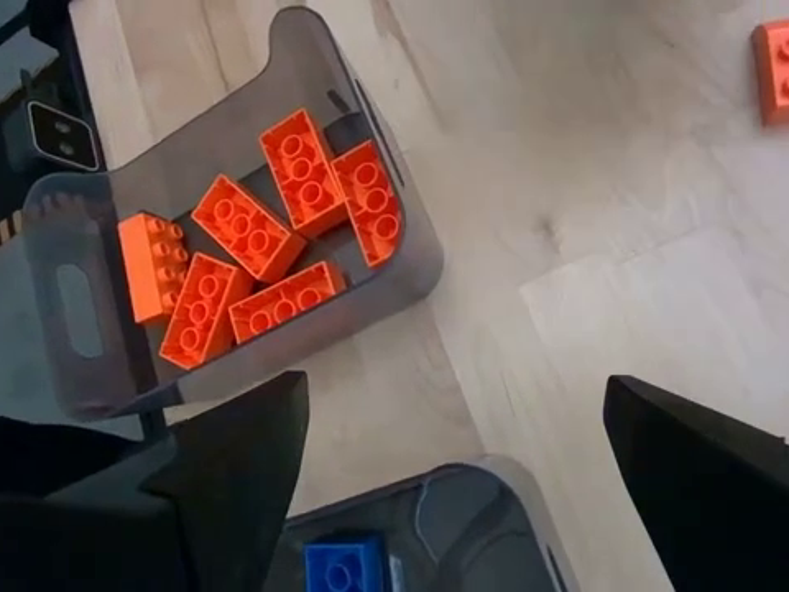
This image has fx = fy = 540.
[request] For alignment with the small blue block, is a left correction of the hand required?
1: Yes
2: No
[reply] 1
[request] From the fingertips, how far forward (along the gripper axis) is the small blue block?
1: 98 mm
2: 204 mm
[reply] 1
